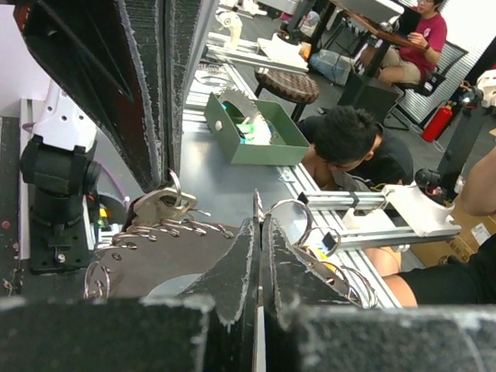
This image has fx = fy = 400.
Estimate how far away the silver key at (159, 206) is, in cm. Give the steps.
True size ~ 2.5 cm
Edges: (135, 212), (196, 198)
Apparent size = sqrt((196 - 135)**2 + (212 - 198)**2) = 63 px
Depth = focal length * true size / apparent size = 400 * 2.5 / 63 = 15.9 cm
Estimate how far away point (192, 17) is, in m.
0.14
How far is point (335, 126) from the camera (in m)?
1.12
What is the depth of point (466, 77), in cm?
383.1
